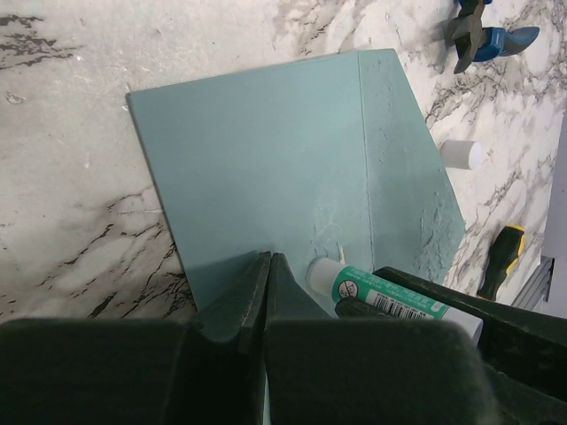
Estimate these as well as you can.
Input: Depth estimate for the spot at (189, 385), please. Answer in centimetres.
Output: 4.1
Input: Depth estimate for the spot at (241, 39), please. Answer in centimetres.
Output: 12.5
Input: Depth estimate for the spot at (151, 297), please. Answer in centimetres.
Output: 12.3
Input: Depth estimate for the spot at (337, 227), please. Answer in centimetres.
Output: 18.3
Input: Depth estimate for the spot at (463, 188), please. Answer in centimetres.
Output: 28.8
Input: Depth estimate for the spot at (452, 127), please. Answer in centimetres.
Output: 25.1
